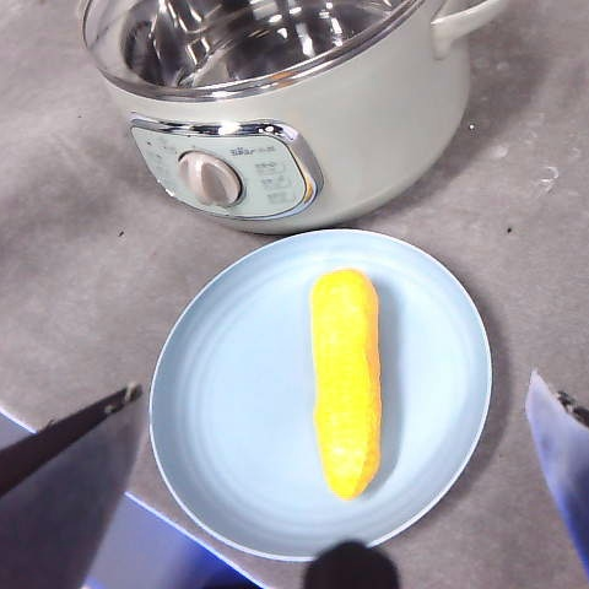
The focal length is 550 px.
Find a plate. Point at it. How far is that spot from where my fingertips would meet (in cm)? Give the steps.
Where the fingertips would meet: at (342, 399), depth ≈ 13.4 cm
Plate: at (232, 383), depth ≈ 34.7 cm
Ahead = object depth - fingertip depth = 34.7 - 13.4 = 21.3 cm
Right of the fingertips ≈ -6.9 cm
Down from the fingertips ≈ 3.1 cm
Total distance = sqrt(ahead^2 + right^2 + down^2) = sqrt(21.3^2 + (-6.9)^2 + 3.1^2) = 22.6 cm
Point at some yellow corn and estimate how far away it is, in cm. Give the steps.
Location: (345, 301)
Opposite edges: (343, 270), (350, 498)
Size in pixels = sqrt((350 - 343)^2 + (498 - 270)^2) = 228 px
Real size ≈ 12.8 cm
Distance = focal length * real size / size in pixels = 550 * 12.8 / 228 = 30.9 cm
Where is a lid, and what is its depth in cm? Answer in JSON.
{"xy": [176, 49], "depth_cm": 42.6}
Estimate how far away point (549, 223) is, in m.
0.366
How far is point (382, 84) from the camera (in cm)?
31.1
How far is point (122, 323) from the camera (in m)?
0.399
